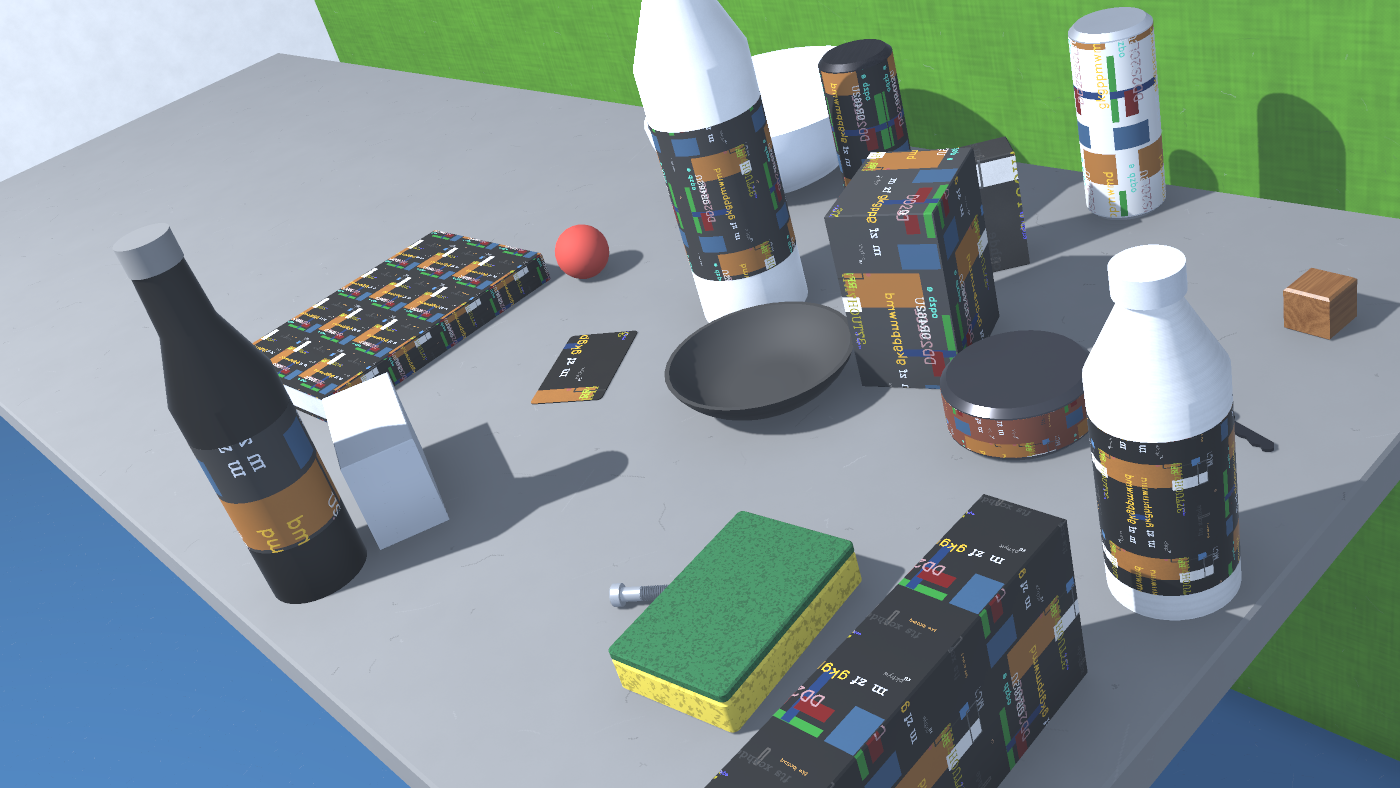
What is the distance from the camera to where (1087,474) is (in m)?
0.692

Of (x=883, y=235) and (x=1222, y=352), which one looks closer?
(x=1222, y=352)

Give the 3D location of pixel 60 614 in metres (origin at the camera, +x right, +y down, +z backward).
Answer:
(-0.958, 0.330, -1.969)

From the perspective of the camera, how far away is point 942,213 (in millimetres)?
735

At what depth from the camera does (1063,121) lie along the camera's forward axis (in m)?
1.082

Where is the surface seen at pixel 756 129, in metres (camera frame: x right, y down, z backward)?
(0.036, -0.171, -0.848)

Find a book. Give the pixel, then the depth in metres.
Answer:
(399, 315), 1.019 metres

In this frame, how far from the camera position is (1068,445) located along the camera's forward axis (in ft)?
2.326

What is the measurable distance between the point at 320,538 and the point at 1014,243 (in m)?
0.482

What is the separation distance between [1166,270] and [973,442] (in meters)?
0.217

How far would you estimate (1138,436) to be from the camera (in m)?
0.543

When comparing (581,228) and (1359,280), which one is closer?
(1359,280)

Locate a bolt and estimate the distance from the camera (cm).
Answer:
(633,593), 69.2 cm

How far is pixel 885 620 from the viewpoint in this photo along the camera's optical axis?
1.680 ft

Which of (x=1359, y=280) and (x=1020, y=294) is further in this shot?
(x=1020, y=294)

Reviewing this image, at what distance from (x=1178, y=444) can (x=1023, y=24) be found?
2.009ft

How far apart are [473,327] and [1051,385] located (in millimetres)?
480

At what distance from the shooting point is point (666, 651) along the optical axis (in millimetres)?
622

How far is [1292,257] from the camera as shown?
0.813 m
